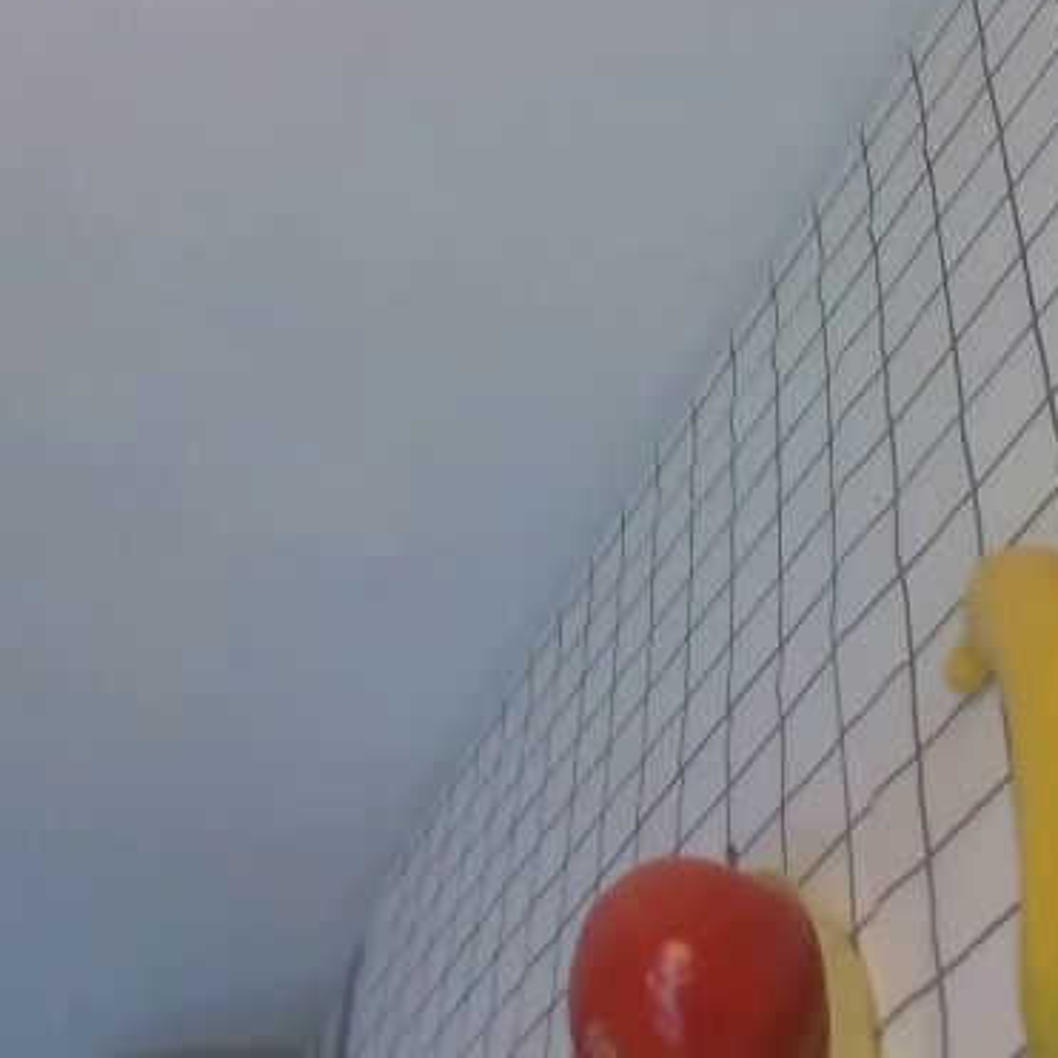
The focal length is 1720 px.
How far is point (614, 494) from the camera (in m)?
1.06
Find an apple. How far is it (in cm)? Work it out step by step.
Position in the image: (694, 965)
Edges: (577, 956), (819, 956)
Apparent size = 819 − 577 = 242 px
Actual size ≈ 7.6 cm
Depth = focal length × actual size / apparent size = 1720 × 7.6 / 242 = 54.0 cm
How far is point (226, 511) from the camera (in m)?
1.05
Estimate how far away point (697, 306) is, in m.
1.00
